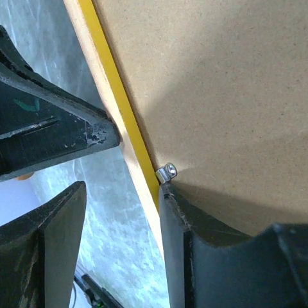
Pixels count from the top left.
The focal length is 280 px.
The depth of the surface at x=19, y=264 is 6.1 cm.
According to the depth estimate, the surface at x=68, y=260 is 10.5 cm from the camera.
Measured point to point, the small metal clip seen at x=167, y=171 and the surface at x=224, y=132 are 4.6 cm apart.
